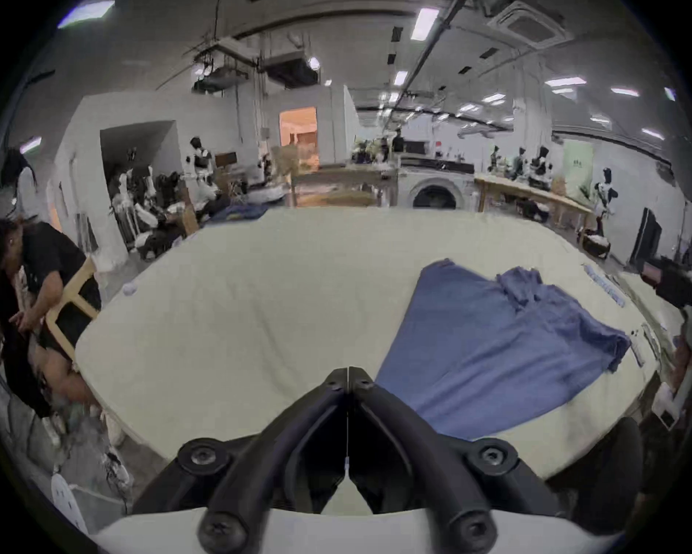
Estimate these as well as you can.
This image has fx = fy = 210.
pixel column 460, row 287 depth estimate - 41.3 centimeters.
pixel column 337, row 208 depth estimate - 102.8 centimeters.
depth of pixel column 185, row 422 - 18.2 centimeters.
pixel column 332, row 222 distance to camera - 83.2 centimeters.
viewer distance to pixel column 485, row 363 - 25.7 centimeters.
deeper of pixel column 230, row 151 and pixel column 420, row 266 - Pixel column 230, row 151.
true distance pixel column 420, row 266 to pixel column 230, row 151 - 617.5 centimeters.
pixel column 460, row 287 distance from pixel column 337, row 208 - 77.5 centimeters.
